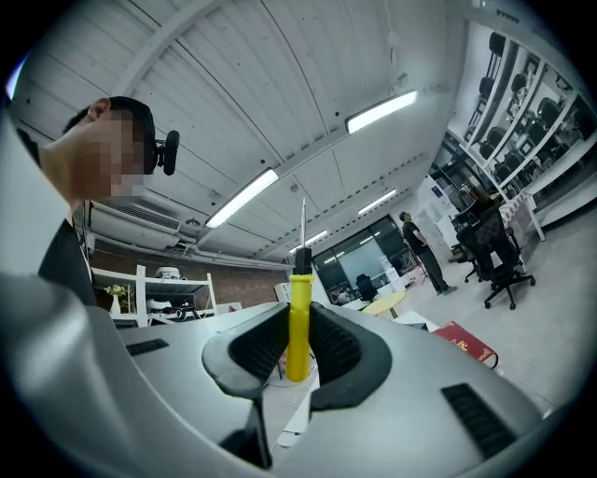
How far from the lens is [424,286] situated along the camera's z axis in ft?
9.58

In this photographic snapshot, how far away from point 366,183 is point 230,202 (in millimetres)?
3094

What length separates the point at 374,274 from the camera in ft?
14.51

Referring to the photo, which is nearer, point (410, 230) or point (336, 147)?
point (336, 147)

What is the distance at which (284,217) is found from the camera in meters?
3.18

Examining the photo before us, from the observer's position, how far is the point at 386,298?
1.63m

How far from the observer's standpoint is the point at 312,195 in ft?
9.52

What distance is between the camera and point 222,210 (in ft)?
5.63

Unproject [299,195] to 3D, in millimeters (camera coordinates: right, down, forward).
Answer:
(9, -747, 2739)

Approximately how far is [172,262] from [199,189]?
5.049ft

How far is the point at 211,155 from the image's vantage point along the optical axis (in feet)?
4.68

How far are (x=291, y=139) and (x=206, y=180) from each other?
1.29 m

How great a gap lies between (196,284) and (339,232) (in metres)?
4.66

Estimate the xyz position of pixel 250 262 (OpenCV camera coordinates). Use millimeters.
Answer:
(-1314, 793, 3624)

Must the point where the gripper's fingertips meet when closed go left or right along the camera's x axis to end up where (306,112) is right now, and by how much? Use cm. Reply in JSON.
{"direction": "right", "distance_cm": 9.2}

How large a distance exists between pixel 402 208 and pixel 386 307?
445.6cm

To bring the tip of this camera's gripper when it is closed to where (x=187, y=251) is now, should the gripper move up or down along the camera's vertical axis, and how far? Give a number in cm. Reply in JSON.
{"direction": "down", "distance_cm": 29.0}

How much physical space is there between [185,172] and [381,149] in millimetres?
3366

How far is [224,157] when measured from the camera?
1528mm

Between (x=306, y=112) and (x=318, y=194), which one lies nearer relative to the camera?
(x=306, y=112)

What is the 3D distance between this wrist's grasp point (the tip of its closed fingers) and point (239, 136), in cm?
188.6

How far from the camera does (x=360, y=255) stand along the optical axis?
4829 mm

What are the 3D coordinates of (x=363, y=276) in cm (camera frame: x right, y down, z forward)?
(215.1, 146.9, 440.2)

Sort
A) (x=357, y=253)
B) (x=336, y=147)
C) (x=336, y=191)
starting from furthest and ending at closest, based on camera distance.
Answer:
(x=357, y=253)
(x=336, y=191)
(x=336, y=147)

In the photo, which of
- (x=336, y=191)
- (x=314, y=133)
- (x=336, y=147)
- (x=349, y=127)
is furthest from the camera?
(x=336, y=191)

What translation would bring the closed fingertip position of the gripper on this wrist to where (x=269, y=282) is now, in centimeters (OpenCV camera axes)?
(-100.6, 159.0, 440.1)

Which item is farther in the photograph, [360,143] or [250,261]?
[250,261]
